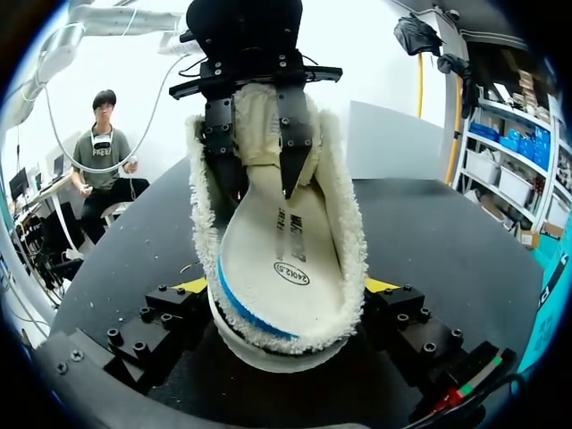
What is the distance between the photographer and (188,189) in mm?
276

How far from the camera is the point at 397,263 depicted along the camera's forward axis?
142 millimetres

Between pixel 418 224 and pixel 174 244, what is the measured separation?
277 mm

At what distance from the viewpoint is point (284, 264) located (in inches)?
3.38

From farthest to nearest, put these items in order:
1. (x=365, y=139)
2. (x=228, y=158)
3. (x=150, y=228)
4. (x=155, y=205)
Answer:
(x=365, y=139)
(x=155, y=205)
(x=150, y=228)
(x=228, y=158)

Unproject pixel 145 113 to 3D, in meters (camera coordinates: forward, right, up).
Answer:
(1.085, -1.196, 0.838)

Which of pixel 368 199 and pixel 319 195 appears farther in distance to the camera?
pixel 368 199

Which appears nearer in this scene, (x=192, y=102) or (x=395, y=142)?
(x=395, y=142)

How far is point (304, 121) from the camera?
4.71 inches

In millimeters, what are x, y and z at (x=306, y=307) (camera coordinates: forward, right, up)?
(69, 8, -38)

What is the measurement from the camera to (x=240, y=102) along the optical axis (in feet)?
0.40

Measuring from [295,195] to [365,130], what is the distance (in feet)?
0.76

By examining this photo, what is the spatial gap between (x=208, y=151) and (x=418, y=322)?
0.507 ft

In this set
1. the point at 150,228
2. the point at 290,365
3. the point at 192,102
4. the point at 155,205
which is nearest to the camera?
the point at 290,365

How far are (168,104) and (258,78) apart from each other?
5.121ft

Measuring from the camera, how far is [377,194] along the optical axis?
0.886 ft

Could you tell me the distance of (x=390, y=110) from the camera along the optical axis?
0.27 metres

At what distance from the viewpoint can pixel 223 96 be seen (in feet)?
0.38

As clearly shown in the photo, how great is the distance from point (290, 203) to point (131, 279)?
0.15 metres

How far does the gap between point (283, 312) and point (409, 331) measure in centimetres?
5.2

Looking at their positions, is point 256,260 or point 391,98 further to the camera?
point 391,98

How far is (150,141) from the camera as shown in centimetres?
122.2

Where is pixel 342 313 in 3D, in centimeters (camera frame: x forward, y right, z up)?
(6.7, 2.3, -4.1)
